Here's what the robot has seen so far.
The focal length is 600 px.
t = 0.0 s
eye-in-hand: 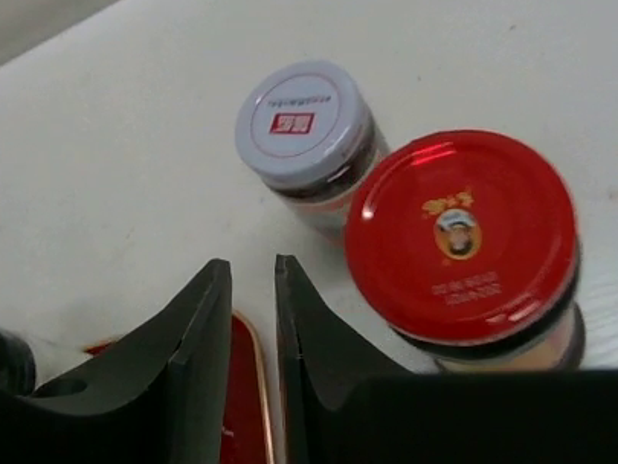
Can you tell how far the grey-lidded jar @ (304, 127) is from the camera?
264 millimetres
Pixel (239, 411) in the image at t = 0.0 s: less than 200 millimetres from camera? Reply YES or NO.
NO
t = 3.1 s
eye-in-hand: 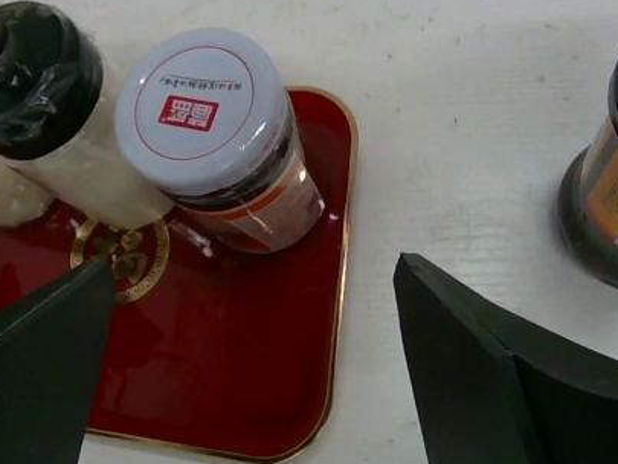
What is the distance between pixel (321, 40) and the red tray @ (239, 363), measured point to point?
171 millimetres
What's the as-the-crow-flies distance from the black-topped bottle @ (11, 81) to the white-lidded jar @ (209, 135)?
73 millimetres
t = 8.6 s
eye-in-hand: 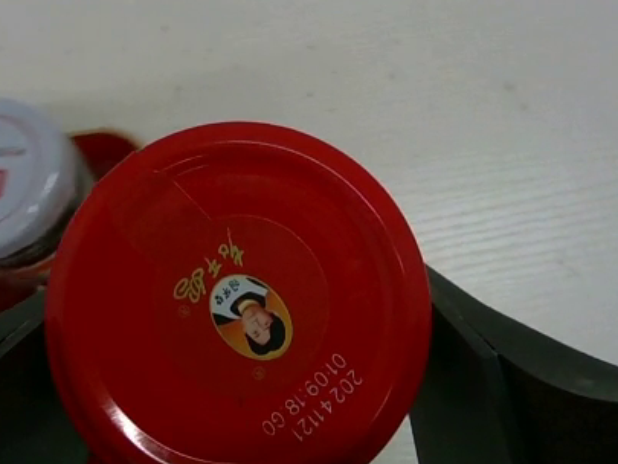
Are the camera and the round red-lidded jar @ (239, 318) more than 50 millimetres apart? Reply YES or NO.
YES
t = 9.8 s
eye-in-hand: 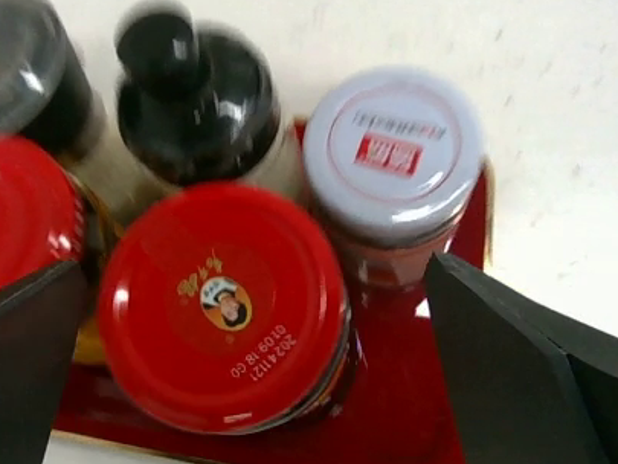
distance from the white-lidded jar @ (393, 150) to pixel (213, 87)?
65 millimetres
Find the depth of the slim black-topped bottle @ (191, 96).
194 millimetres
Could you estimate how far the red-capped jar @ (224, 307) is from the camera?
168 millimetres
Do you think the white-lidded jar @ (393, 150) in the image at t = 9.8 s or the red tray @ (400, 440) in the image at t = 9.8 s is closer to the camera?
the white-lidded jar
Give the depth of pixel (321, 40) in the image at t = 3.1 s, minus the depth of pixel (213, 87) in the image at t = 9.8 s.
118 millimetres
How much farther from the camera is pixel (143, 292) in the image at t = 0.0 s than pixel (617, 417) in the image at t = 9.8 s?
315 millimetres
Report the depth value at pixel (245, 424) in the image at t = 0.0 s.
306 millimetres
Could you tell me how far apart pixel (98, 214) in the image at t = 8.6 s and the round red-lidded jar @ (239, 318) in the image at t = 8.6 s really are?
30 millimetres
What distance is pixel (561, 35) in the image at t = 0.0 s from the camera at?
342 millimetres
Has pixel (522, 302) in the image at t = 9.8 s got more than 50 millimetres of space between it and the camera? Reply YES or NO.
YES
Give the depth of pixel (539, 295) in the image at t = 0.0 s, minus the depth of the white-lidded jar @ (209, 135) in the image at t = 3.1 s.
-37 millimetres
